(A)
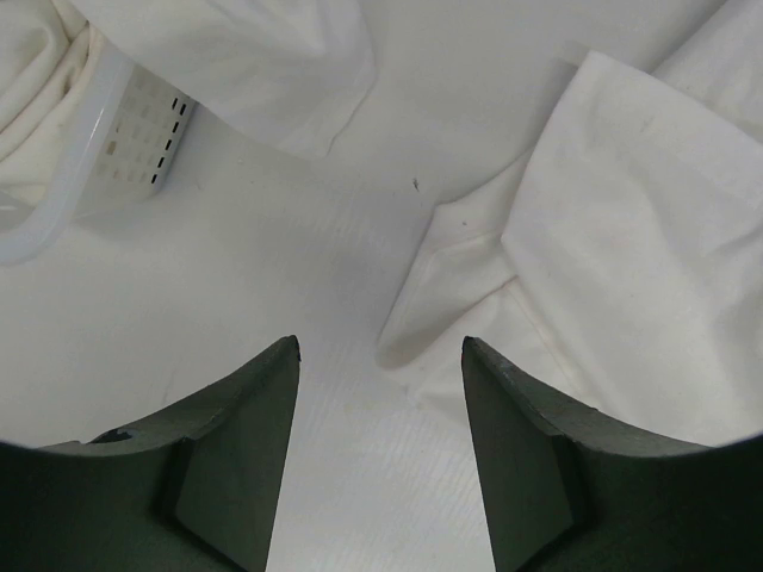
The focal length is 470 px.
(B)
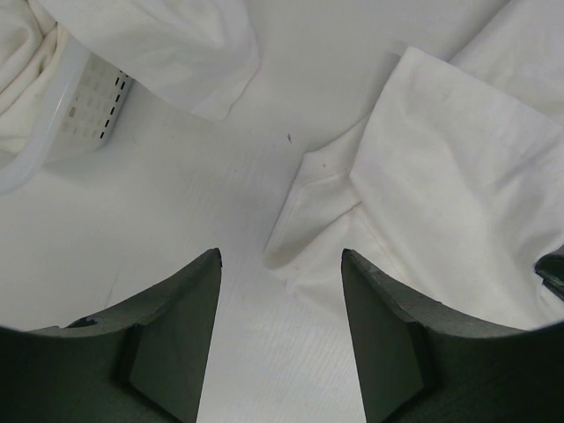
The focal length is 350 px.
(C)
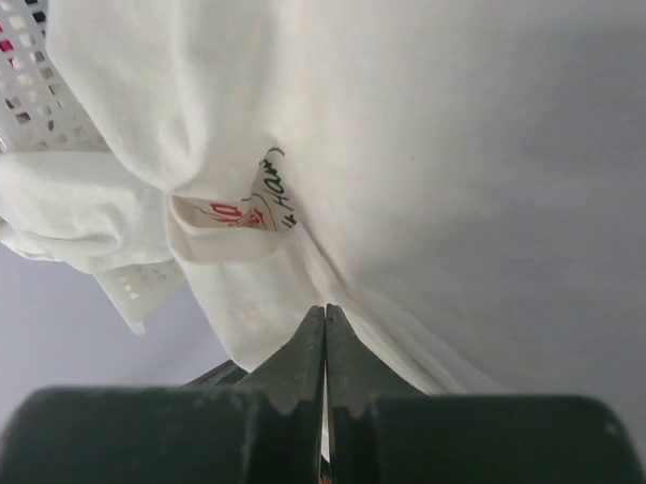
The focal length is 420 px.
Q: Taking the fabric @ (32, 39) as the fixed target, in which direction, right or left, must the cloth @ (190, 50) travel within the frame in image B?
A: left
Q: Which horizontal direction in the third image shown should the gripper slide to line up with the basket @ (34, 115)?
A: left
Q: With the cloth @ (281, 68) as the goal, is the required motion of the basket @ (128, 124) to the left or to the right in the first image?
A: right
